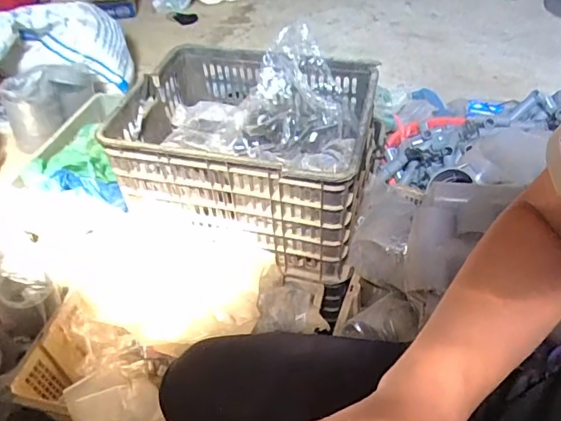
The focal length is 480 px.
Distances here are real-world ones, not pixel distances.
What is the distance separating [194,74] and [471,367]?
962 millimetres

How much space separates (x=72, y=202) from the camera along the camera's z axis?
1123 mm

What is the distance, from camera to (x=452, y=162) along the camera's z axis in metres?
1.195

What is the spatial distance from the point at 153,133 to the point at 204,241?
241mm

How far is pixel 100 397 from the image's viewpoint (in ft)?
2.409

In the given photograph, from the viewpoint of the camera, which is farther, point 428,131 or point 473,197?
point 428,131

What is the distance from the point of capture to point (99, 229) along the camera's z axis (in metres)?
1.132

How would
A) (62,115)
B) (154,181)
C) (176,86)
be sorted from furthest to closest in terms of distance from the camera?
(62,115) > (176,86) > (154,181)

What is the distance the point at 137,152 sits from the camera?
0.817m

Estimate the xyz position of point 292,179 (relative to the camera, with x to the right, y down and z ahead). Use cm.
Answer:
(1.9, -4.8, 75.5)

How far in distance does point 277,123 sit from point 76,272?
0.632 meters

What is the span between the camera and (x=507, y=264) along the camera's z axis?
0.343m

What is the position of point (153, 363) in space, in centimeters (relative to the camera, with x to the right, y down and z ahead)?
(-23.4, 28.4, 90.2)

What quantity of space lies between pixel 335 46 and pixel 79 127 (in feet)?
4.488

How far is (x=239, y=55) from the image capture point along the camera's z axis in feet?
3.313

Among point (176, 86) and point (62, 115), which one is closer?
point (176, 86)

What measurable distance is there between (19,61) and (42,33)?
172mm

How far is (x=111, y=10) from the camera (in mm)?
2112

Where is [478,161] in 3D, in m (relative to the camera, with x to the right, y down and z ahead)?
(0.419, -0.104, 1.007)

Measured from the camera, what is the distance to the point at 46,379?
889 mm

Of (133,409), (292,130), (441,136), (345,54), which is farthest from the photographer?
(345,54)

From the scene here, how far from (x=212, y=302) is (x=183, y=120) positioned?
397 mm

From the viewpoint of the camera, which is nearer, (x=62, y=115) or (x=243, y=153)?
(x=243, y=153)
